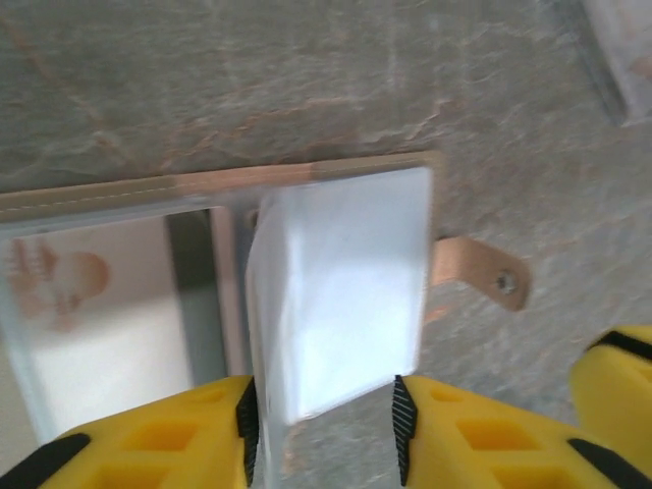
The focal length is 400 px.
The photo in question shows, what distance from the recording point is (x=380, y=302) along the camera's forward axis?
0.15 metres

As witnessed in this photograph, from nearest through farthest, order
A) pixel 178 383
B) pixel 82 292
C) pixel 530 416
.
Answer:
1. pixel 530 416
2. pixel 82 292
3. pixel 178 383

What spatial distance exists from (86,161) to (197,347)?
0.06m

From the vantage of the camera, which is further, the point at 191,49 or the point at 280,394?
the point at 280,394

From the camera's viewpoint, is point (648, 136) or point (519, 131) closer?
point (519, 131)

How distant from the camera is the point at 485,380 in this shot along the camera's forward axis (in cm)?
23.9

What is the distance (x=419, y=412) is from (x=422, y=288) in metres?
0.10

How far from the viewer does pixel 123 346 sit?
0.11 metres

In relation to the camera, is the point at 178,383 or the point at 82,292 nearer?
the point at 82,292

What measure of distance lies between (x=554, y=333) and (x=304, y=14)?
0.837ft

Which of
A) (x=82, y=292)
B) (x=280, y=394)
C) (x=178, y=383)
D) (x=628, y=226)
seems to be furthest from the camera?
(x=628, y=226)

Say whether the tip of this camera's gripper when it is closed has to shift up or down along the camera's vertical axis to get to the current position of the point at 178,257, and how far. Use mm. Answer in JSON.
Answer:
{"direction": "up", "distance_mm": 31}

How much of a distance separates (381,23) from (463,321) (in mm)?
146

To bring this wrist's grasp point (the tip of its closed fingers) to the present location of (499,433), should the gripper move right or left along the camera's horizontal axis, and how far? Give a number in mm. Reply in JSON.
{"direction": "right", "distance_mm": 30}

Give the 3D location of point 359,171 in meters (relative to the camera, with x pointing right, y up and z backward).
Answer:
(0.014, 0.026, -0.143)

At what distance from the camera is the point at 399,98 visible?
0.14m

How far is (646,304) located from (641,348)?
293mm

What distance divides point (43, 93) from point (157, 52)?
0.092 ft

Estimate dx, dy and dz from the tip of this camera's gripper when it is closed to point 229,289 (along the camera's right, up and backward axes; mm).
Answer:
(-29, 21, -29)

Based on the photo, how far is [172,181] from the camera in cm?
11.3

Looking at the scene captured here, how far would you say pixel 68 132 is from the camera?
97 millimetres

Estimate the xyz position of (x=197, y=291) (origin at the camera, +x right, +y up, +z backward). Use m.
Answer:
(-0.036, -0.013, -0.117)

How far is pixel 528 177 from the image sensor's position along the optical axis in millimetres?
197

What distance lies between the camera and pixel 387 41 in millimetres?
134

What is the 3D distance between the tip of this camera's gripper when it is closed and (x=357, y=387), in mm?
75

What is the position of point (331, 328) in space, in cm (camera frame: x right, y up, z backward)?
(0.4, -3.0, -14.6)

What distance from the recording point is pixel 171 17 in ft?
0.33
